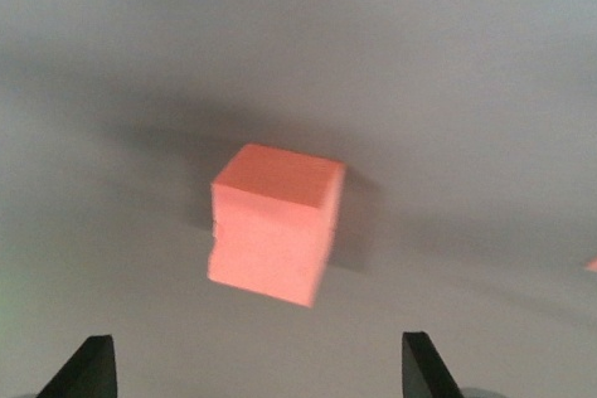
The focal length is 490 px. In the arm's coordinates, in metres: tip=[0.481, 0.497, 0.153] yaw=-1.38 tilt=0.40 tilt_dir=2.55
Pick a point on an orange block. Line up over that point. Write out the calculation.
Orange block: pixel (276, 198)
Spot straight below the gripper: (318, 215)
Gap right in the image ~ -0.022 m
Gap up in the image ~ 0.007 m
Image right, in the arm's axes = (cos(yaw), sin(yaw)) = (cos(-1.38), sin(-1.38)) = (0.190, -0.982)
Image up, in the arm's axes = (-sin(yaw), cos(yaw)) = (0.982, 0.190)
Move = gap right * image right + gap up * image up = -0.022 * (0.190, -0.982) + 0.007 * (0.982, 0.190) = (0.003, 0.023) m
Goal = tip + move = (0.481, 0.497) + (0.003, 0.023) = (0.484, 0.520) m
Length of the move = sqrt(0.003**2 + 0.023**2) = 0.023 m
Already lined up (within 0.02 m)? 0.023 >= 0.02, so no
